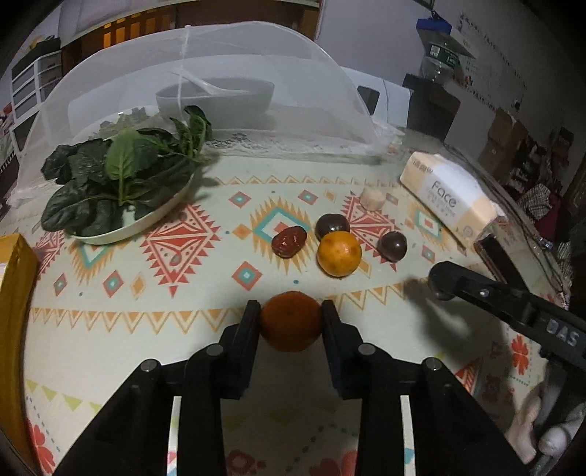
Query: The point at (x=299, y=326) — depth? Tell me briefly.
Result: Around 10.3 centimetres.
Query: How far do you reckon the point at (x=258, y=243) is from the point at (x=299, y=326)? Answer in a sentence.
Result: I'd say 9.7 centimetres.
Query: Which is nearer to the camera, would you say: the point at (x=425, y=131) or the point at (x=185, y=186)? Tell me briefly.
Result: Going with the point at (x=185, y=186).
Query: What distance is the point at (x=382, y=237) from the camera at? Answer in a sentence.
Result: It's about 19.3 centimetres away.
